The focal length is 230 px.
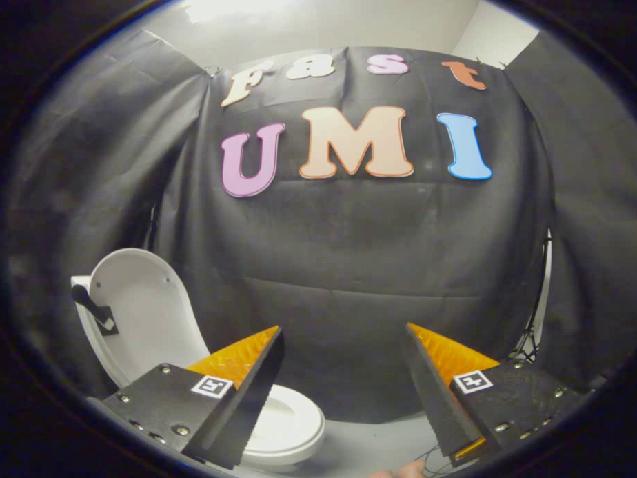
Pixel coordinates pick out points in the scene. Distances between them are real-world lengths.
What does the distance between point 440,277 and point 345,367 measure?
1.417 feet

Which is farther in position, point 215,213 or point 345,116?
point 215,213

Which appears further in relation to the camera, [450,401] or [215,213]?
[215,213]

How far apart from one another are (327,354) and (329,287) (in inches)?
9.86

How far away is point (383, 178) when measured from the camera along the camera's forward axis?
652 mm

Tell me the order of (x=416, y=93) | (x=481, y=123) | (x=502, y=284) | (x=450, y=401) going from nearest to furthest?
1. (x=450, y=401)
2. (x=502, y=284)
3. (x=481, y=123)
4. (x=416, y=93)

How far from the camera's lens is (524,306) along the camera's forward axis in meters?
0.478

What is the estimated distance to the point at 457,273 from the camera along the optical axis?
1.778 feet

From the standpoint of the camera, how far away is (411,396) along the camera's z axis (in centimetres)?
52.2

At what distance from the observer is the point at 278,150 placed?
2.525 feet

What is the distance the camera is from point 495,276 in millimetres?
505

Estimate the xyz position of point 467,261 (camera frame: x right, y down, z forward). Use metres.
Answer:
(0.420, 0.073, 0.537)

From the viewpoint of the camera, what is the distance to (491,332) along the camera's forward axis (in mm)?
495

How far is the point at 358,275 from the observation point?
635mm

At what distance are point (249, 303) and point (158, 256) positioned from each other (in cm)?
48.8

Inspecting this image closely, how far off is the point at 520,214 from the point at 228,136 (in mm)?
1192

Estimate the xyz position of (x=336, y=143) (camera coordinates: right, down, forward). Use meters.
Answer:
(0.051, -0.372, 0.701)
